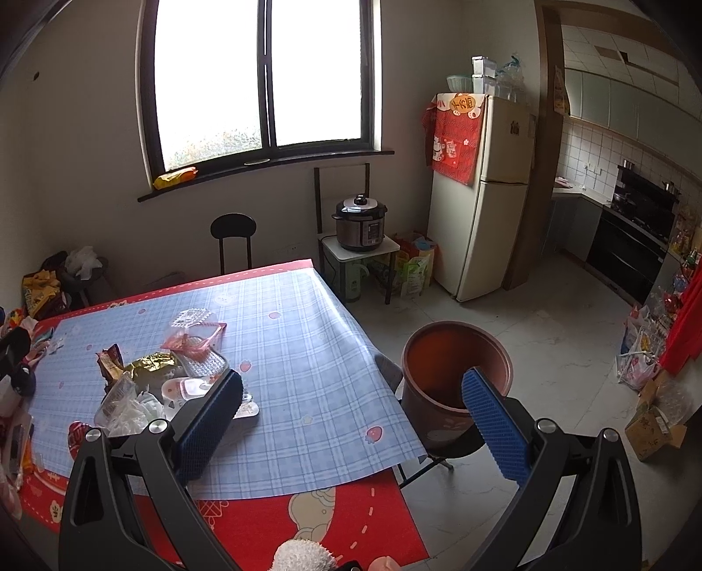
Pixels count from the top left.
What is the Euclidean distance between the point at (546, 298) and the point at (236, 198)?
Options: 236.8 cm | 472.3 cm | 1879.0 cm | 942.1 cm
236.8 cm
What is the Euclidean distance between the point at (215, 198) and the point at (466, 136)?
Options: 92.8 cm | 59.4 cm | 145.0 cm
145.0 cm
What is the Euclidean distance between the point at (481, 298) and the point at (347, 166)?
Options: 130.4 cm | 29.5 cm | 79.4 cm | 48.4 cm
130.4 cm
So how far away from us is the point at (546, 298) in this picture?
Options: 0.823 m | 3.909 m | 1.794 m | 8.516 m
1.794 m
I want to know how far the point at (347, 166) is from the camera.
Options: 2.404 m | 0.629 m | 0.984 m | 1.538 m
1.538 m
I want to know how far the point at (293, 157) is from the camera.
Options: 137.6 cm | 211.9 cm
137.6 cm
